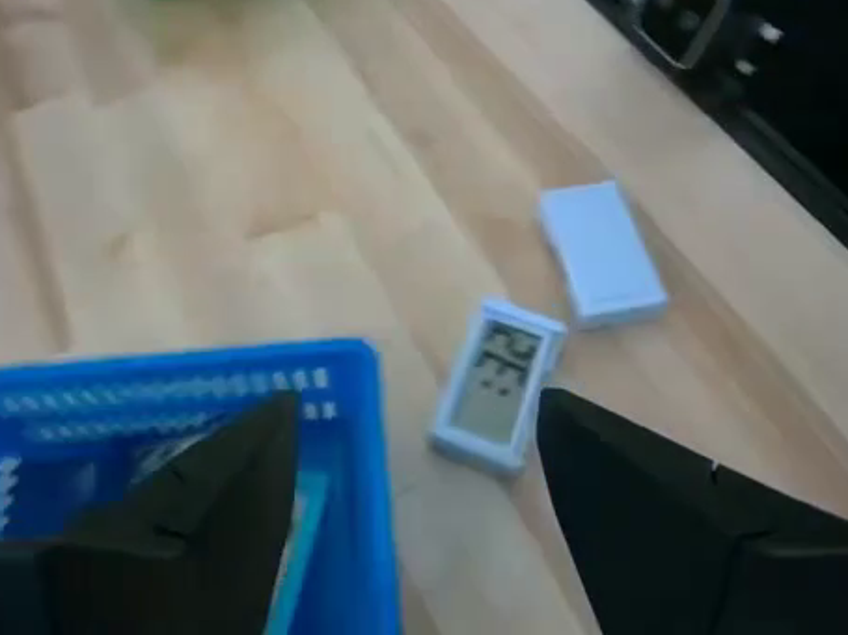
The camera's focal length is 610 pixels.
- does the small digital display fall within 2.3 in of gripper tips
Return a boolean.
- False
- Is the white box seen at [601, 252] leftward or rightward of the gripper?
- Right
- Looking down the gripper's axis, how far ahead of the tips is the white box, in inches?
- ~5.6 in
